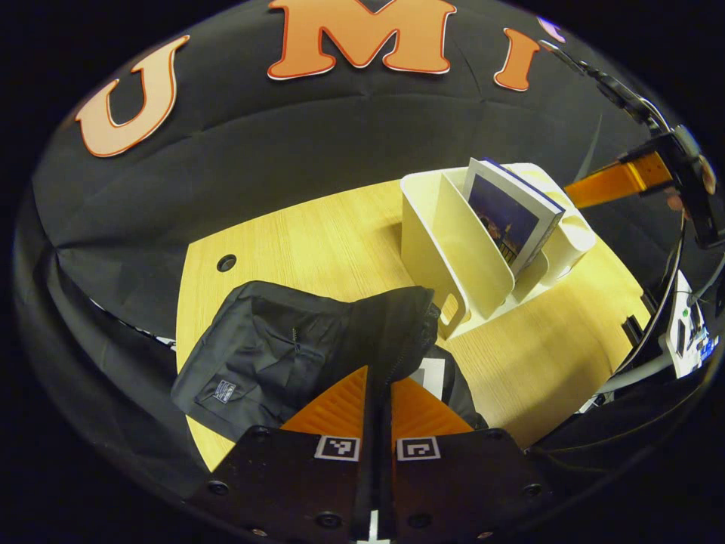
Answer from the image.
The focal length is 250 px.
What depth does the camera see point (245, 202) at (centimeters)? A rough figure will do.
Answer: Around 53 centimeters.
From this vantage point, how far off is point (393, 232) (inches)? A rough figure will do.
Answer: 21 inches.
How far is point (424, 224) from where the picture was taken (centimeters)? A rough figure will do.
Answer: Somewhere near 33 centimeters.
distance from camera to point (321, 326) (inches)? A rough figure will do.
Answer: I'd estimate 13 inches.
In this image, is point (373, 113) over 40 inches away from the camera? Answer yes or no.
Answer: no
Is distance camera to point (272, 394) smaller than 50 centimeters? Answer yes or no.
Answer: yes
